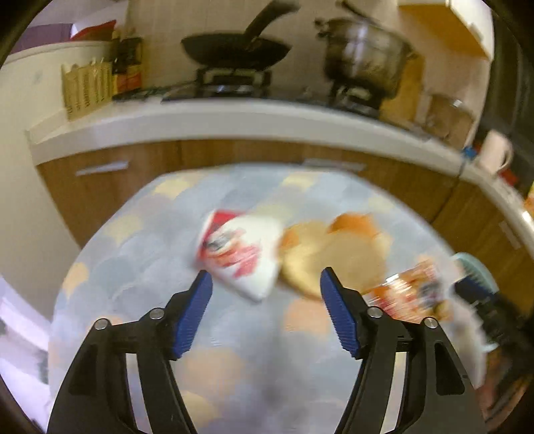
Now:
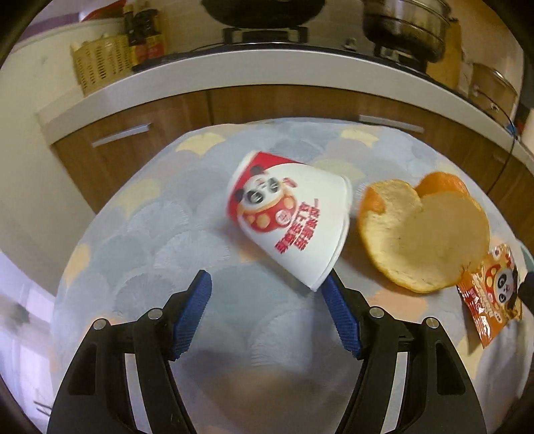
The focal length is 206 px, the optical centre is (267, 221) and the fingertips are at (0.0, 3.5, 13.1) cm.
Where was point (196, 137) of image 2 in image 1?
[168, 182]
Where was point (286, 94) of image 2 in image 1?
[244, 142]
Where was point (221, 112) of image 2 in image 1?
[189, 154]
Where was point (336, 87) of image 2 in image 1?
[285, 137]
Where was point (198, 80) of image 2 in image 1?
[171, 129]
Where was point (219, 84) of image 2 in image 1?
[188, 133]
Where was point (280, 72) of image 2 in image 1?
[239, 125]
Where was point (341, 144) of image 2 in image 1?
[282, 190]
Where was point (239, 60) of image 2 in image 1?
[205, 113]
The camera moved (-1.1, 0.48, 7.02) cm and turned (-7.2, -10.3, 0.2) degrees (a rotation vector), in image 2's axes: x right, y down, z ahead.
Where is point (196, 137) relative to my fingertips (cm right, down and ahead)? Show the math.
In image 1: (168, 182)
Lens distortion: too large to triangulate
Depth by eye ≈ 21.8 cm
Right of the camera ≈ -8.3 cm
Down from the camera ≈ -9.9 cm
From the fingertips = (right, down, depth) - fingertips = (-8.3, -9.9, 21.8) - (0.0, 3.5, 13.1) = (-8.3, -13.4, 8.7) cm
Is that point where the fingertips would close? no
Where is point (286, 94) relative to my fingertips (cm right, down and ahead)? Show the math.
In image 1: (244, 142)
Lens distortion: too large to triangulate
Depth by eye ≈ 25.5 cm
Right of the camera ≈ 2.8 cm
Down from the camera ≈ -18.2 cm
From the fingertips = (right, down, depth) - fingertips = (2.8, -18.2, 25.5) - (0.0, 3.5, 13.1) = (2.8, -21.7, 12.4) cm
Is that point where the fingertips would close? no
